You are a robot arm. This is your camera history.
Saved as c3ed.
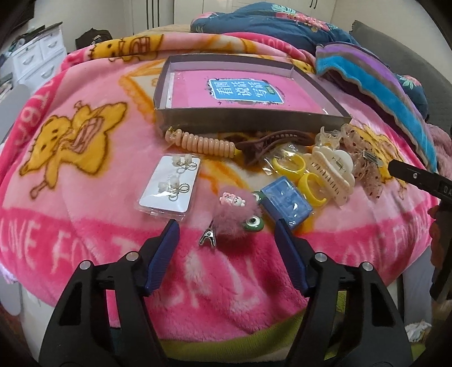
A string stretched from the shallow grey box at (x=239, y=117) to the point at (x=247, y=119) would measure 12 millimeters.
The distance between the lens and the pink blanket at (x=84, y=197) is 125 millimeters.
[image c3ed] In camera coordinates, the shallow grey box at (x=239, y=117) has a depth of 195 millimeters.
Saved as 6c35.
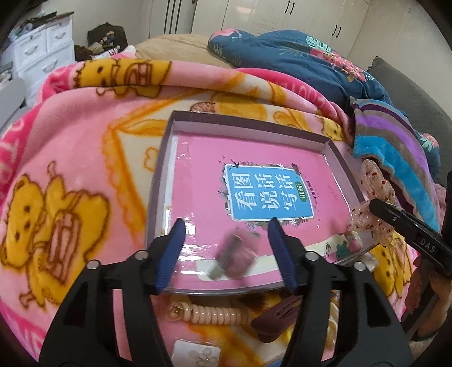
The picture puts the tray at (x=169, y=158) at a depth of 227 millimeters.
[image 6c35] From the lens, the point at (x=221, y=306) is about 136 millimeters away.
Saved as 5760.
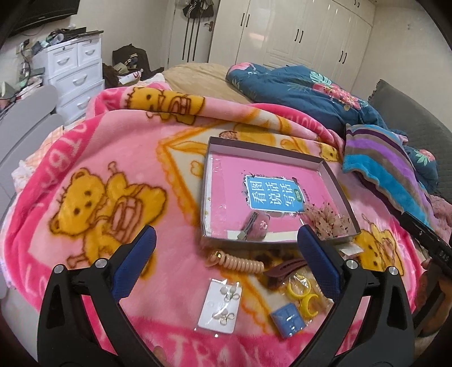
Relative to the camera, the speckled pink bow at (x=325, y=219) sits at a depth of 285 millimeters.
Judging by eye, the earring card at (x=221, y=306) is 163 millimeters from the camera.
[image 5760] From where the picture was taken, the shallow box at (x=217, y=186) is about 320 millimeters away.
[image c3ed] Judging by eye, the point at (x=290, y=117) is 206 millimeters from the camera.
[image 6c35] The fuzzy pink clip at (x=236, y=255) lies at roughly 143 millimeters from the camera.
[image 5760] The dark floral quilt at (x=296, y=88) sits 586 millimeters from the camera.
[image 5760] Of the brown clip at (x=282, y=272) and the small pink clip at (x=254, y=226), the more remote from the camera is the small pink clip.
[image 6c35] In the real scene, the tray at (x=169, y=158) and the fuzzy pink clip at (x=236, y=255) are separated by 153 millimeters, point to point.
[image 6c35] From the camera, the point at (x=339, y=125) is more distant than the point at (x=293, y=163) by 131 millimeters.
